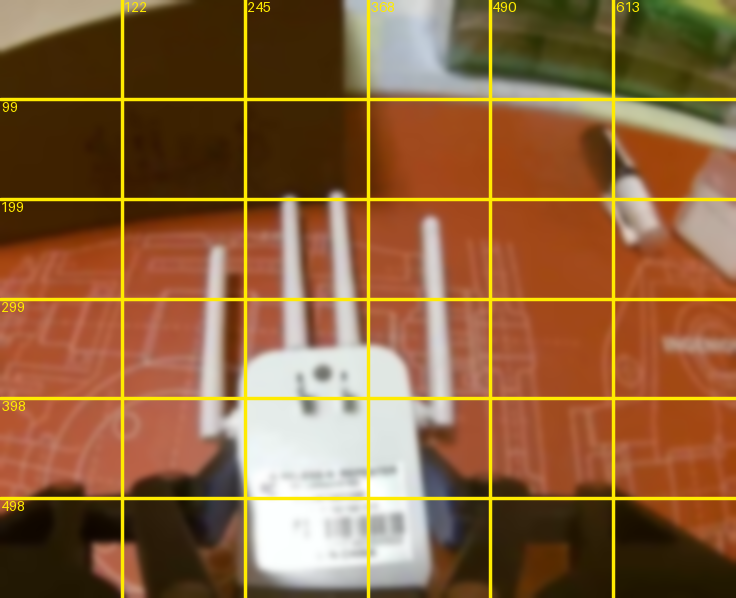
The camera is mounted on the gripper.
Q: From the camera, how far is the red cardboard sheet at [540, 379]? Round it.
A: Maybe 8 in.
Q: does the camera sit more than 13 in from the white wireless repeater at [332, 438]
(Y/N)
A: N
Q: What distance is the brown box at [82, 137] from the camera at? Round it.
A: 7 in, roughly.
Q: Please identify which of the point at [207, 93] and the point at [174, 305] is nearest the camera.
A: The point at [207, 93] is in front.
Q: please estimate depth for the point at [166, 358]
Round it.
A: About 8 in from the camera.
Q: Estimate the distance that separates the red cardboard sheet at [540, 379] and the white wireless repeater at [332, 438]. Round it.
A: Approximately 4 in.
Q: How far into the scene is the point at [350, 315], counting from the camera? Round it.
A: About 8 in from the camera.
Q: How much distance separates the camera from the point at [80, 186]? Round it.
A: 8 in.
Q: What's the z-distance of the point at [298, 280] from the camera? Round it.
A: About 8 in.
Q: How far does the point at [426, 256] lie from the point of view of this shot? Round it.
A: The point at [426, 256] sits about 9 in away.
